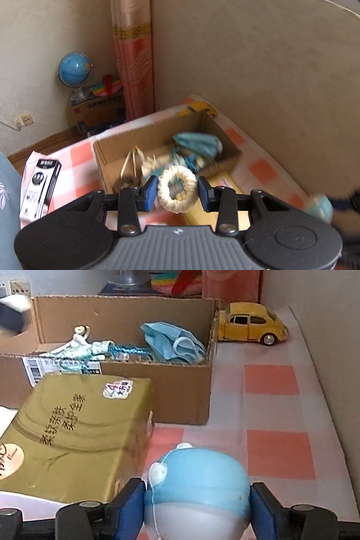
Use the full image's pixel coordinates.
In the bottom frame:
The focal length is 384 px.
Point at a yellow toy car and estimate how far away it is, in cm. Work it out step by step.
Position in the image: (252, 328)
Endpoints: (251, 342), (256, 303)
Size in pixels = √((256 − 251)² + (342 − 303)²) = 39 px
Actual size ≈ 5.0 cm
Depth = focal length × actual size / size in pixels = 384 × 5.0 / 39 = 49.2 cm
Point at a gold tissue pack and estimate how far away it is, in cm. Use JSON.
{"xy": [68, 444], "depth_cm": 23.3}
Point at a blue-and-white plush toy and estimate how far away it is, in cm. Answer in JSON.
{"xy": [198, 501], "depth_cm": 12.2}
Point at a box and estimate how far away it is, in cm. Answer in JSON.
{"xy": [108, 382], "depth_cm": 29.0}
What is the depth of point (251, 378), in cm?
40.4
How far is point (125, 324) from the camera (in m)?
0.428
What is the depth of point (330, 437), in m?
0.329
